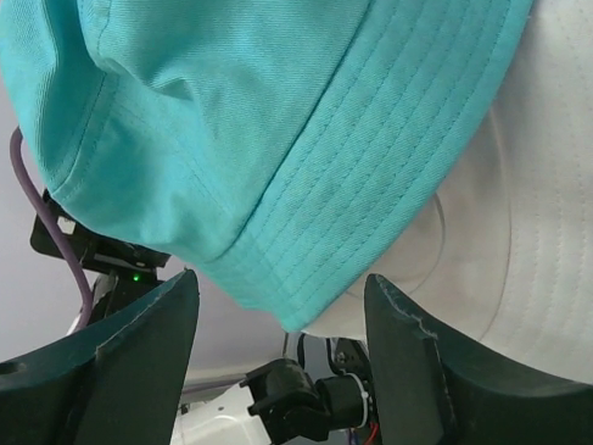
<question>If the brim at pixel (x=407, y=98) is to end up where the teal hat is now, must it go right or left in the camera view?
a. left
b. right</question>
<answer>a</answer>
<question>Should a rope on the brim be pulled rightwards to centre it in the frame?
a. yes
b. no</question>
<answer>b</answer>
